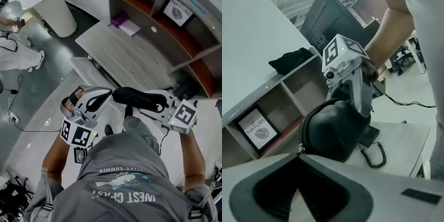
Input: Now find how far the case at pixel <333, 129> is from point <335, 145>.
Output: 21 mm.
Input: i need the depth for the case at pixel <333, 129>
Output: 155 mm.
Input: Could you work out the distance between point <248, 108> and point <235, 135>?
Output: 132 mm.
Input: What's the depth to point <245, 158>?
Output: 487 mm.
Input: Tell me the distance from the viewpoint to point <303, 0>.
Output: 2096 mm.
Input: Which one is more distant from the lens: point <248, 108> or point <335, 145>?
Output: Point <248, 108>.
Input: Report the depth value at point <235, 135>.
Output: 375 mm.
